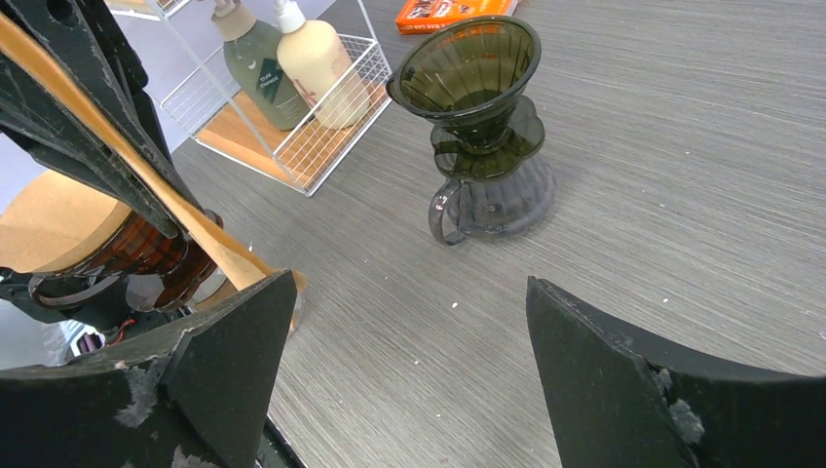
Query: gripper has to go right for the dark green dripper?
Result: Yes
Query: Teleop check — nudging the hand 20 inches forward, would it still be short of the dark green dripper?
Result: No
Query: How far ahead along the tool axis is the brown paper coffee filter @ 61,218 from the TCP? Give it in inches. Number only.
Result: 3.8
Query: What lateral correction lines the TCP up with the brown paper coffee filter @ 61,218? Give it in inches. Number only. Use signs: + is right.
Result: -8.9
